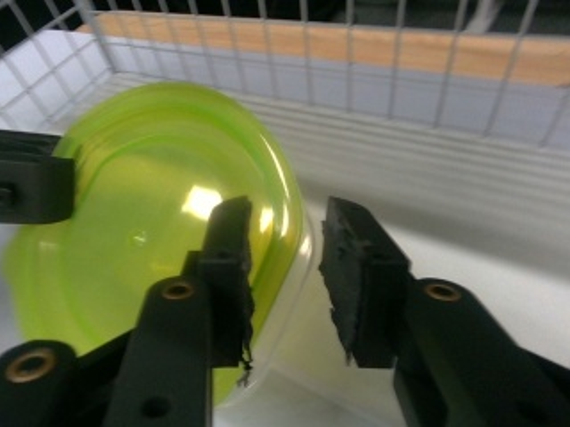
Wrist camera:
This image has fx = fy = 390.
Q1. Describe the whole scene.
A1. A dark robotic gripper reaches towards a round, translucent container with a bright lime-green lid. The container is tilted inside a pale space with a ridged surface and wire mesh along the back. A strip of light wood runs behind the mesh.

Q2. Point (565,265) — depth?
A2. roughly 6.6 inches

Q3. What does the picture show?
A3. A black gripper is positioned at the edge of a tilted container with a lime-green lid, in front of a wire mesh.

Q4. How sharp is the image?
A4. Somewhat blurry and soft

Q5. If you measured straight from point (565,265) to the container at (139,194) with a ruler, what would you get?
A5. roughly 6.8 inches

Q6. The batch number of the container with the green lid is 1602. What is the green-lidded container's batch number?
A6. Its batch number is 1602.

